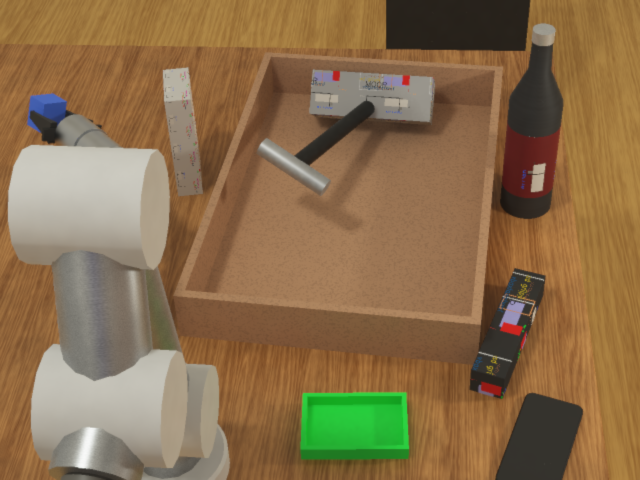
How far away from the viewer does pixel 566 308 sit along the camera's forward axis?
5.109 ft

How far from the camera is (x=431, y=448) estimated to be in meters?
1.385

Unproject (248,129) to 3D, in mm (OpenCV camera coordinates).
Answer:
(-113, -174, 1800)

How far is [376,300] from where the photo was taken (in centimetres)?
157.7

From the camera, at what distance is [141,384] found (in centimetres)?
98.3

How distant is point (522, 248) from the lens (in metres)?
1.652

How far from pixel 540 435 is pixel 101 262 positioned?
2.126 feet

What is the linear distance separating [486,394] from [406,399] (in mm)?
106

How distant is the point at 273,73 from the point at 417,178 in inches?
13.50

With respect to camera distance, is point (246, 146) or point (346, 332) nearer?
point (346, 332)

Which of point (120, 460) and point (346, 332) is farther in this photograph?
point (346, 332)

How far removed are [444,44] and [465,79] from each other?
3.499ft

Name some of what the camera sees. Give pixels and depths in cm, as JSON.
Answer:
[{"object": "hammer", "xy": [314, 150], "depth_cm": 164.4}, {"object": "block", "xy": [47, 108], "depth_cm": 169.8}]

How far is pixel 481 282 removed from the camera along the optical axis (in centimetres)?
149.3

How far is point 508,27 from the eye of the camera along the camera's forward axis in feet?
9.454

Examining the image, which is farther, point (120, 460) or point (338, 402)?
point (338, 402)

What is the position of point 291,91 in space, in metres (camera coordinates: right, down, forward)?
(-0.049, -0.256, 1.966)

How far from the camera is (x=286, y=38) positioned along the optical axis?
3.602 metres
